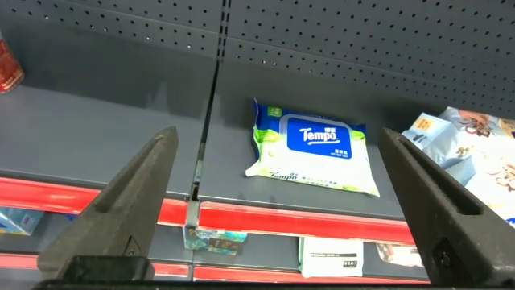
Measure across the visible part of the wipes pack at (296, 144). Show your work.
True size ≈ 17.1 cm
Endpoints: (254, 138), (367, 156)
Size in pixels = √((367 − 254)² + (156 − 138)²) = 114 px
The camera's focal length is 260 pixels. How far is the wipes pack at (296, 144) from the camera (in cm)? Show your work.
Distance from the camera = focal length × true size / size in pixels = 260 × 17.1 / 114 = 39.0 cm
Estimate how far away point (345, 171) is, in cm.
37.5
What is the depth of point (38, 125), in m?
0.36
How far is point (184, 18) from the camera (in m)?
0.47
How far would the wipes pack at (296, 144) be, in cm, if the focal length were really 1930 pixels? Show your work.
Distance from the camera = focal length × true size / size in pixels = 1930 × 17.1 / 114 = 289.5 cm
